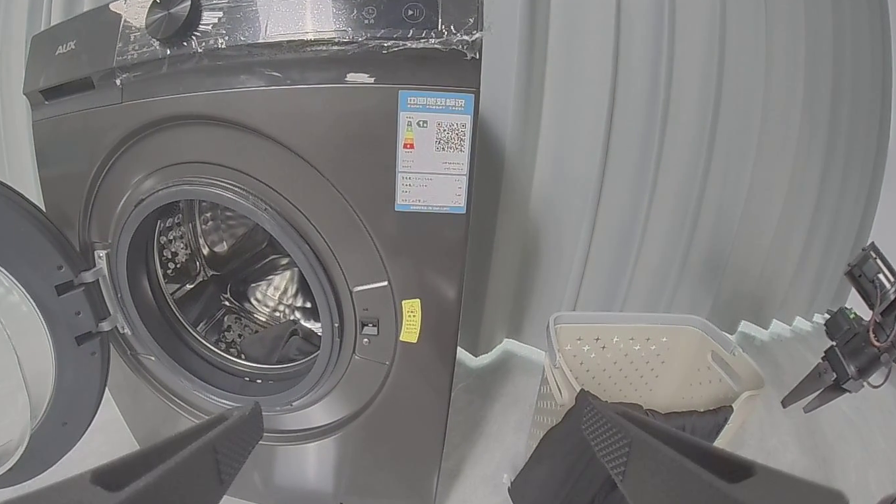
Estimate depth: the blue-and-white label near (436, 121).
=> Around 29.4 centimetres.
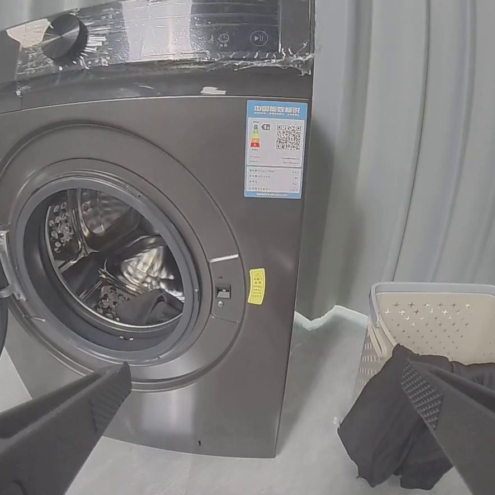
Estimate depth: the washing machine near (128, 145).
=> Around 33.1 centimetres.
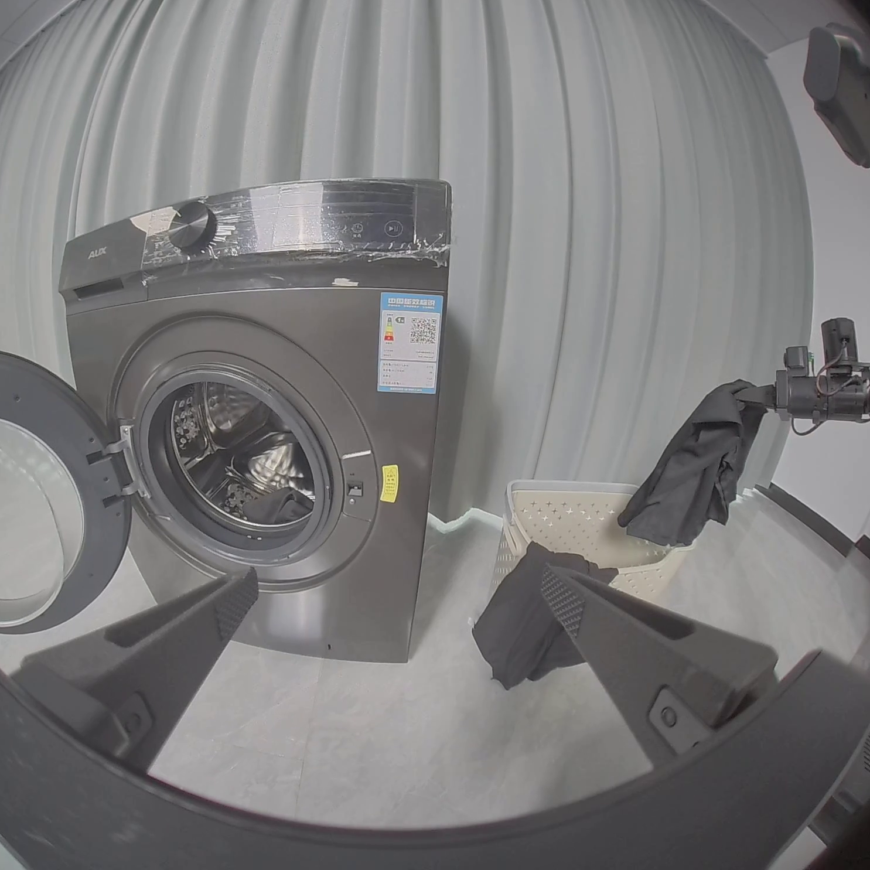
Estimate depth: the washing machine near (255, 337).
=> Around 33.7 centimetres.
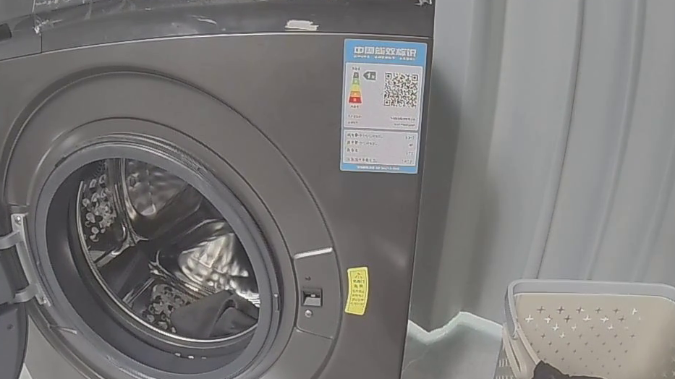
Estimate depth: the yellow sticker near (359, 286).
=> Around 36.0 centimetres.
